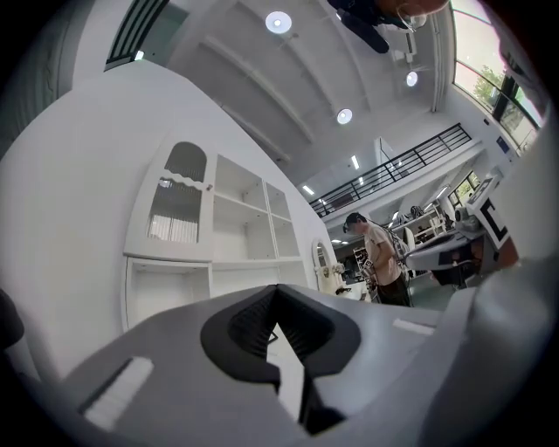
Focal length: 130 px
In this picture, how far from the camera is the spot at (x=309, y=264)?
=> about 153.8 centimeters
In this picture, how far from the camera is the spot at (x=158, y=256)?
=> about 30.8 centimeters
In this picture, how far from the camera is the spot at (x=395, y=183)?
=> about 322.7 centimeters
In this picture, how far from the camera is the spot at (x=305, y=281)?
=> about 90.3 centimeters
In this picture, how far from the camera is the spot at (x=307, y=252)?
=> about 159.8 centimeters
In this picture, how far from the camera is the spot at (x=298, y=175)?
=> about 592.2 centimeters
